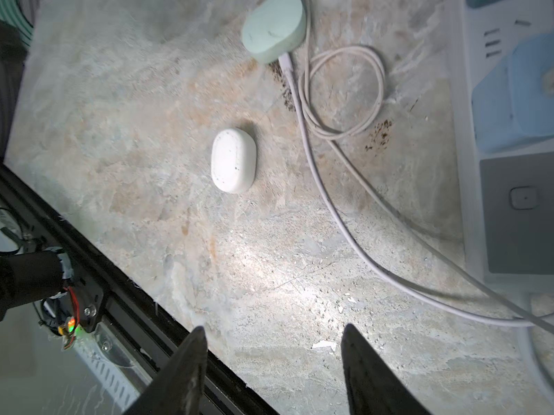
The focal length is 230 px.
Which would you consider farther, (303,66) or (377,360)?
(303,66)

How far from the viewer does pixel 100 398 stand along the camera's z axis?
0.31m

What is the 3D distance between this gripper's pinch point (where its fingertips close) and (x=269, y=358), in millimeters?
165

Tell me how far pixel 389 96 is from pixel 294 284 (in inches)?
6.90

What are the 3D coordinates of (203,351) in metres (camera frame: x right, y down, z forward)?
(-0.030, 0.054, 0.093)

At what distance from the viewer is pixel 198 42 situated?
0.26m

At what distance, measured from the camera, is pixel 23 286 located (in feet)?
0.91

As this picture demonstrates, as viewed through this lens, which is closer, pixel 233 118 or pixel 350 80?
pixel 350 80

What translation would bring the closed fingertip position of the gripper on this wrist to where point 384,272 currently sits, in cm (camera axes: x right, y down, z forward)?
(9.0, 0.0, 9.8)

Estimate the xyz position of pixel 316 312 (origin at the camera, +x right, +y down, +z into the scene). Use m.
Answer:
(0.036, 0.090, 0.218)

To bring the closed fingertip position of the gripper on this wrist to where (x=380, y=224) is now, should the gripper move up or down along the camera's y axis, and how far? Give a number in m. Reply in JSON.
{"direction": "up", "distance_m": 0.036}

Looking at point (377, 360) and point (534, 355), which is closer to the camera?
point (377, 360)

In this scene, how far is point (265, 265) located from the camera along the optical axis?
0.772 feet

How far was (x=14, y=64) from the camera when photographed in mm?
397

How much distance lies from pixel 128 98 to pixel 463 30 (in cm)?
35.4

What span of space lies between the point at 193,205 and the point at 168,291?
104mm

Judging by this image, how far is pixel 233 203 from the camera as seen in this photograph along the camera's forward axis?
0.814 feet

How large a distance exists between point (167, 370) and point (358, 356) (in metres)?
0.06

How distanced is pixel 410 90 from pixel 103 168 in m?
0.38

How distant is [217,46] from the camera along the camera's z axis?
0.838 feet

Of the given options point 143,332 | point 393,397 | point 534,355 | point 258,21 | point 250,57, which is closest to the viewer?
point 393,397

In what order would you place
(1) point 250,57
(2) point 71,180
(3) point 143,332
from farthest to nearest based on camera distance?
1. (2) point 71,180
2. (3) point 143,332
3. (1) point 250,57

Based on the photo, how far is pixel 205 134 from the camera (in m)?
0.26

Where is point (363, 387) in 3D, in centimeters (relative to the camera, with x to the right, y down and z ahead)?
(2.7, 5.3, 7.5)

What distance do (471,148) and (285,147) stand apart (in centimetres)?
13.9

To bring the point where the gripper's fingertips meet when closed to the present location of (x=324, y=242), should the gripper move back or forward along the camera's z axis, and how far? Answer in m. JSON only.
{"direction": "forward", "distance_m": 0.120}

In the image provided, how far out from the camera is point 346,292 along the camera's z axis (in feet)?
0.69
